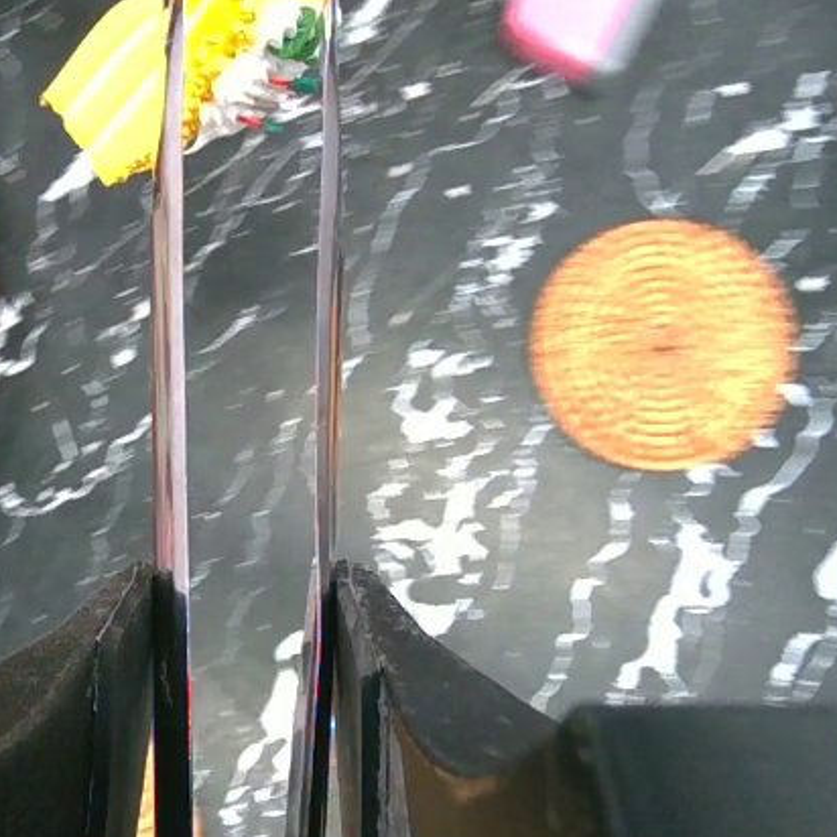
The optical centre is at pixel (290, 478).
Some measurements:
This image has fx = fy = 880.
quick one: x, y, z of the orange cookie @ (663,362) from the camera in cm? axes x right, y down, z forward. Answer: (15.7, -4.9, 36.9)
